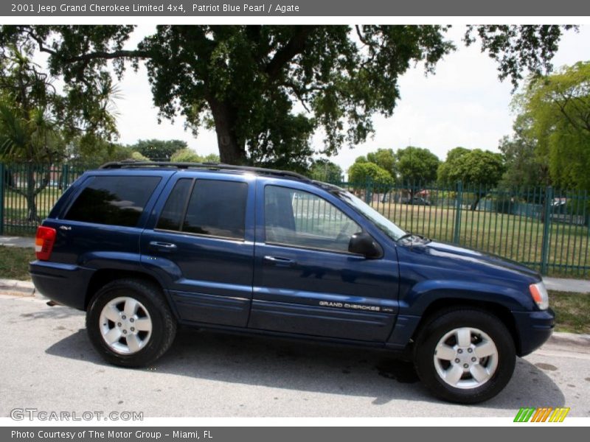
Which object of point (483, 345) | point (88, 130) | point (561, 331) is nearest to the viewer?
point (483, 345)

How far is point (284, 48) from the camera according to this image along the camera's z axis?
590 inches

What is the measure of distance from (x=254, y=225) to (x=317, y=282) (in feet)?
2.57

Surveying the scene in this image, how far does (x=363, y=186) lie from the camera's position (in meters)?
11.3

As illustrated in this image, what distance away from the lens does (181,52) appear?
13.1 m

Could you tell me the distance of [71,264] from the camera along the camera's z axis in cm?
452

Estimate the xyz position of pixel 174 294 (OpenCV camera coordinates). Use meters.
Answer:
(-1.11, 0.68, 4.28)

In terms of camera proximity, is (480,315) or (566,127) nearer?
(480,315)

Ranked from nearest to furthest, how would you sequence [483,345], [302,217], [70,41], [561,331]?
[483,345]
[302,217]
[561,331]
[70,41]

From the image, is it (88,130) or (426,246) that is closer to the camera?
(426,246)

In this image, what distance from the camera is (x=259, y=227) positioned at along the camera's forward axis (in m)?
4.22

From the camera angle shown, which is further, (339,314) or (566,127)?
(566,127)

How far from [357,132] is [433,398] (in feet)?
53.0

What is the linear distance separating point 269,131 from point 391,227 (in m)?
11.3

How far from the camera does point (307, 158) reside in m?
17.7

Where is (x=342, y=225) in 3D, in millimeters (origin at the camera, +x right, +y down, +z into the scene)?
(436, 37, 4242)

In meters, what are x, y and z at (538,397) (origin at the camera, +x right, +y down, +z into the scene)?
(2.19, 1.59, 4.17)

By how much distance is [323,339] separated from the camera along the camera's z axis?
4.11m

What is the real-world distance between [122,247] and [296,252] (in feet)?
5.49

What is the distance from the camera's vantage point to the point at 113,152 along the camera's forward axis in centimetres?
1839

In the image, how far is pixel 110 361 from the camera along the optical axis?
4387 mm

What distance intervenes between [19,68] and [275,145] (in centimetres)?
844

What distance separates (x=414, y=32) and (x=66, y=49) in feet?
35.0
